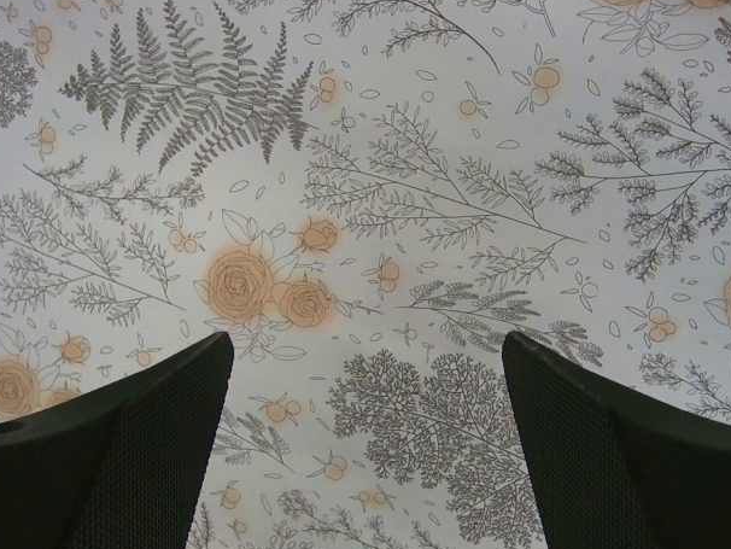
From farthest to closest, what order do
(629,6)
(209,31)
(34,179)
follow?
(34,179)
(209,31)
(629,6)

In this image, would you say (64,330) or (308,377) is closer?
(308,377)

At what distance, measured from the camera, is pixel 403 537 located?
0.268 meters

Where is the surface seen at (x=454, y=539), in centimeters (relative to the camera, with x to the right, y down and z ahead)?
(5.0, 15.0, 26.4)

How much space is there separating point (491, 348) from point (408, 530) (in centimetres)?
11.6

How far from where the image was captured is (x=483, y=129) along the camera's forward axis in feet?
0.829

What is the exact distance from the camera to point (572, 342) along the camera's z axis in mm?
250

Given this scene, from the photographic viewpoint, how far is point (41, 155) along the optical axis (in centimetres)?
29.4

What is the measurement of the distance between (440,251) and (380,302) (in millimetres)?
43

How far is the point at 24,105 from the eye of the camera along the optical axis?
294 millimetres

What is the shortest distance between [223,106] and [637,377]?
0.893 feet

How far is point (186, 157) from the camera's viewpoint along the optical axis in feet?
0.915

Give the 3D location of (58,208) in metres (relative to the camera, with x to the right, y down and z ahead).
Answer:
(-0.190, -0.041, 0.293)

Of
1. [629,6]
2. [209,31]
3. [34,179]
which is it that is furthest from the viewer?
[34,179]

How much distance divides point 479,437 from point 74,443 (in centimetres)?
22.6

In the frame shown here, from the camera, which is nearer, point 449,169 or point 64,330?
point 449,169

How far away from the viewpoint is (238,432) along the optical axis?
281 millimetres

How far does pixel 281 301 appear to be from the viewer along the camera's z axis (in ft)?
0.897

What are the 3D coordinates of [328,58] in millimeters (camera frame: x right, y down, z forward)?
(-20, -120, 264)

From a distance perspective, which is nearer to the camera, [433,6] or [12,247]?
[433,6]

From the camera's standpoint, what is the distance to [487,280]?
0.255 metres

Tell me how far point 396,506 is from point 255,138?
226mm

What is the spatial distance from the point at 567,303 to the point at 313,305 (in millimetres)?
139
